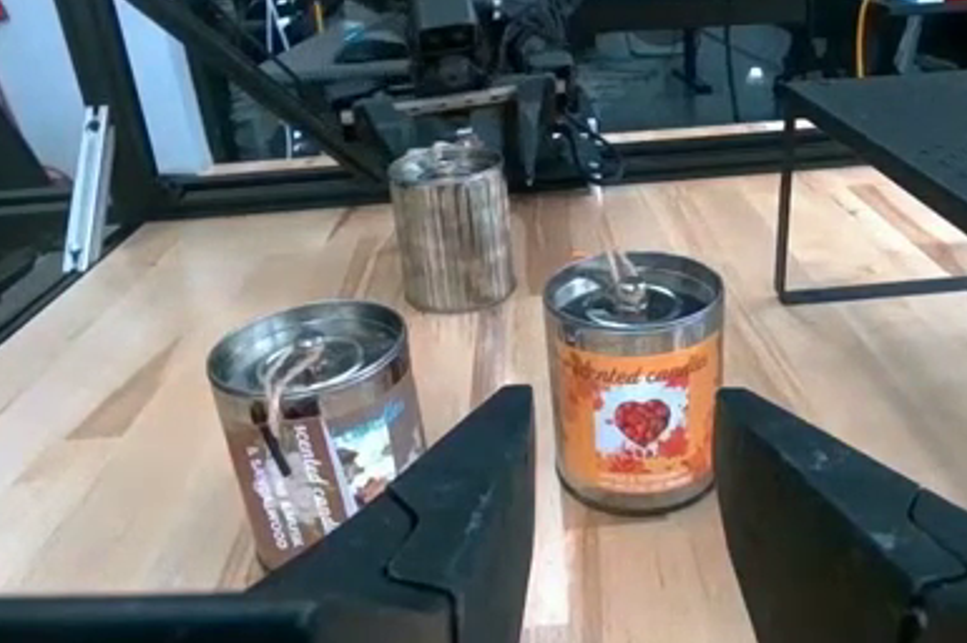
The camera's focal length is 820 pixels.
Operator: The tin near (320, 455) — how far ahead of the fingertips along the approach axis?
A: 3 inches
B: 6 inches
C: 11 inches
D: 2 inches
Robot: B
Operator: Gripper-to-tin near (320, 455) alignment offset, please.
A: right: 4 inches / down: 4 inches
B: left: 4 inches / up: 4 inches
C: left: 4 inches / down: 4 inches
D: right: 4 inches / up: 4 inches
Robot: C
